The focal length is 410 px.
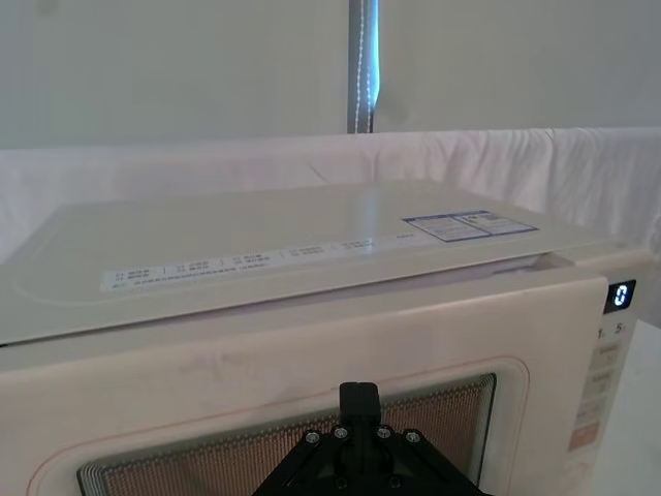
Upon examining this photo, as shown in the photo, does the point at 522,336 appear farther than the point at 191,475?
Yes

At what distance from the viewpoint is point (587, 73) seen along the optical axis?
0.974 metres

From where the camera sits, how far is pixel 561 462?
0.322 m

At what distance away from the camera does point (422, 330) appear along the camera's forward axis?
8.63 inches

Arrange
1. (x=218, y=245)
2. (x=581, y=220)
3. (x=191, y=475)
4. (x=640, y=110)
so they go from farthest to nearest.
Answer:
1. (x=640, y=110)
2. (x=581, y=220)
3. (x=218, y=245)
4. (x=191, y=475)

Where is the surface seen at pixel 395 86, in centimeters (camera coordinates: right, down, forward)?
(12.7, -33.6, 84.2)

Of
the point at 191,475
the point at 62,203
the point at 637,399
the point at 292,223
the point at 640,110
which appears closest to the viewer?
the point at 191,475

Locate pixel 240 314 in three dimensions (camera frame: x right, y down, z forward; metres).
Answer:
(-0.047, 0.033, 0.205)

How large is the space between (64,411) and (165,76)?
2.164 feet

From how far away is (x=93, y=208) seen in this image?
41.1cm

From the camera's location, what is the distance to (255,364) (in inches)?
7.51

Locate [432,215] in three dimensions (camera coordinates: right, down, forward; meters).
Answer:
(0.088, -0.030, 0.367)

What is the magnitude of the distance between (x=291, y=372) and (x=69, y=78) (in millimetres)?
683

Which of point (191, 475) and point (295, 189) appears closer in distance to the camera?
point (191, 475)

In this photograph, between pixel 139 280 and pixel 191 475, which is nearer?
pixel 191 475

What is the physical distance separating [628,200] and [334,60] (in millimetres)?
674

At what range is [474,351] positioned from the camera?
0.238 metres

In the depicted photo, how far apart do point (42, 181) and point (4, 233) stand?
0.069 metres

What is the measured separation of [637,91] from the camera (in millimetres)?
1045

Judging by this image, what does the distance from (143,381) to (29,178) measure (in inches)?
15.02

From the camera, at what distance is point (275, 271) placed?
9.72 inches

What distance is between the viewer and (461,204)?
0.411m

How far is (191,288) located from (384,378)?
0.115m
